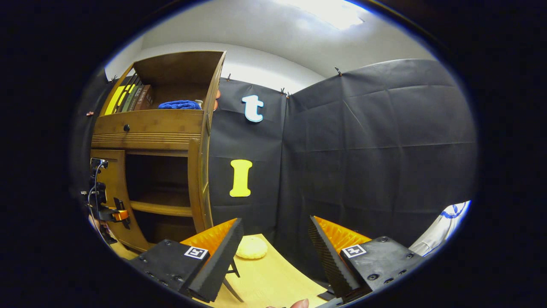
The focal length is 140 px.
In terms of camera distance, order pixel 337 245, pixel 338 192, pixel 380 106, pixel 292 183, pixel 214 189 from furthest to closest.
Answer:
pixel 292 183, pixel 214 189, pixel 338 192, pixel 380 106, pixel 337 245

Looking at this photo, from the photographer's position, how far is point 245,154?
3.428 ft

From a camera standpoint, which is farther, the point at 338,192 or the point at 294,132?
the point at 294,132

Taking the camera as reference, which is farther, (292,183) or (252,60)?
(252,60)

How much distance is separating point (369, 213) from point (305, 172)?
559 mm

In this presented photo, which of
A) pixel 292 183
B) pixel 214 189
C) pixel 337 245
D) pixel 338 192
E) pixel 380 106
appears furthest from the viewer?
pixel 292 183

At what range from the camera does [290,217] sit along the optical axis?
1.062 meters

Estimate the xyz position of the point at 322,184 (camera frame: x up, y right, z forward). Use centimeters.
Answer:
(-19.6, 30.5, 81.3)

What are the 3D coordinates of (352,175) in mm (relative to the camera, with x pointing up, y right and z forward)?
(-111, 417, 645)

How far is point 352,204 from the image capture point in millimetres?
609

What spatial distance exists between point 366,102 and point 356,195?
578mm

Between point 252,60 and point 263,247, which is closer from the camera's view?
point 263,247

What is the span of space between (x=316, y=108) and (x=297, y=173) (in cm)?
59.6

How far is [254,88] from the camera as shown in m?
1.150

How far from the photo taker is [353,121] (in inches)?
26.02

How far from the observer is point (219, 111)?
92.0 cm

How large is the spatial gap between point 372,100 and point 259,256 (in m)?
1.112

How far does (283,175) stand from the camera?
118.0 centimetres

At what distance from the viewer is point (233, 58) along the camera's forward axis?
123.8 centimetres

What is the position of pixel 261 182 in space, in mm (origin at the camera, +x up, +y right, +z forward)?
(-236, -113, 1129)

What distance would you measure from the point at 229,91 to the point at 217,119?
0.339 m

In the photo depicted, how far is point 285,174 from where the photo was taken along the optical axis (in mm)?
1169

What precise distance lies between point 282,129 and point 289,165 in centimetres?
41.0
